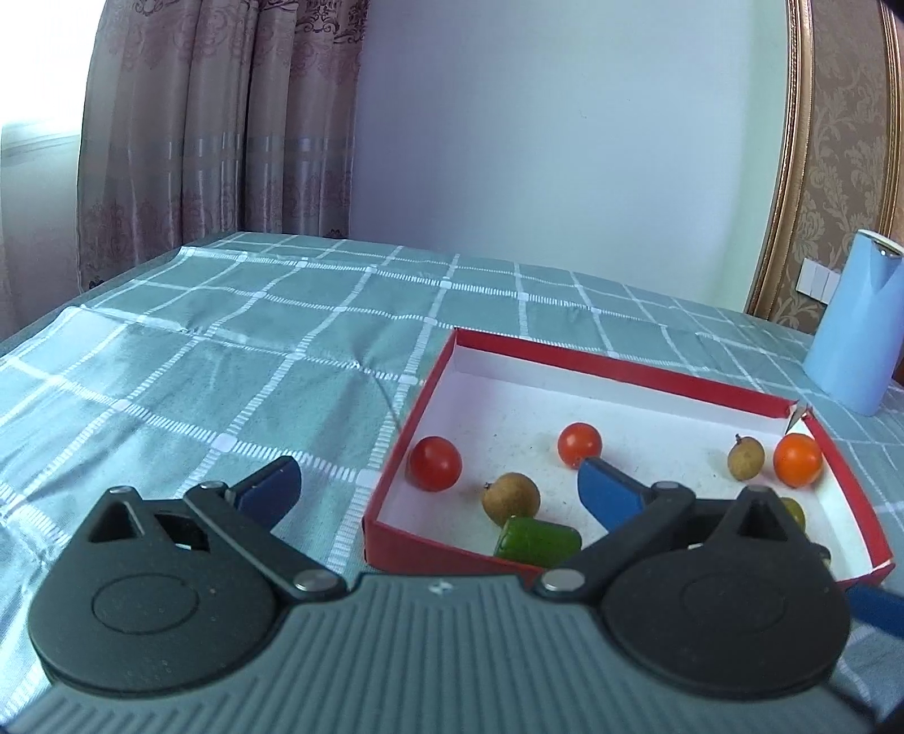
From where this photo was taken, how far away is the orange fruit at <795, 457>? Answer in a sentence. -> The orange fruit at <795, 457> lies at roughly 21.7 centimeters from the camera.
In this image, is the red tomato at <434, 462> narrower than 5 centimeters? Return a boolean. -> true
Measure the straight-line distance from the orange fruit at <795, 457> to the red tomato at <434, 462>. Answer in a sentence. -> The orange fruit at <795, 457> and the red tomato at <434, 462> are 26.1 centimeters apart.
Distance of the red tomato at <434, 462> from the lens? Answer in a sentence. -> The photo places the red tomato at <434, 462> at a depth of 20.2 centimeters.
